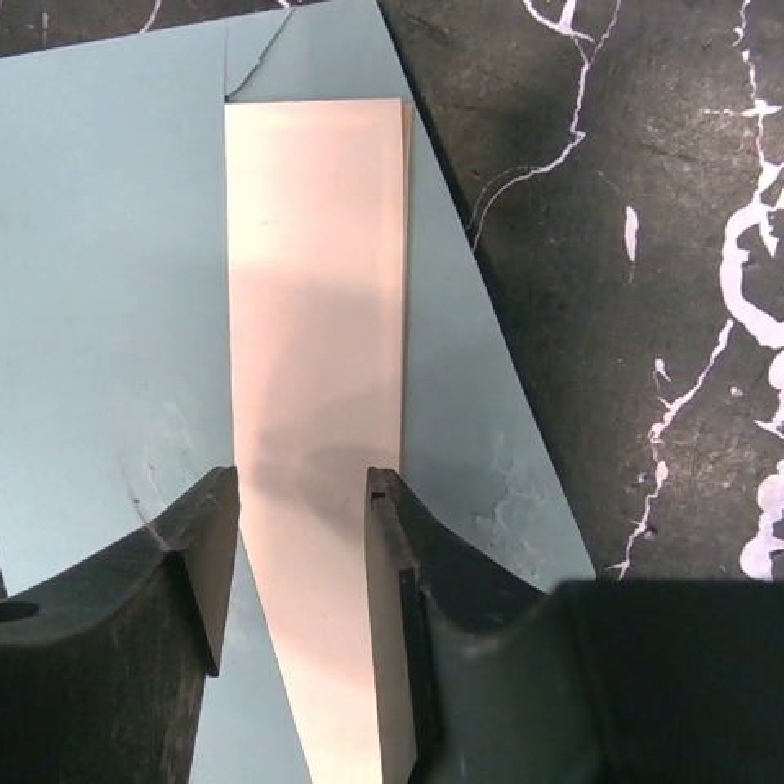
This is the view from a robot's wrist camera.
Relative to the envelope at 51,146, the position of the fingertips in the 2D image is lower.
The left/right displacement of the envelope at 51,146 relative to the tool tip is 5.7 cm to the left.
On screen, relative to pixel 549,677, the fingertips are higher.
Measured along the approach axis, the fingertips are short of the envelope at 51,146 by 6.7 cm.
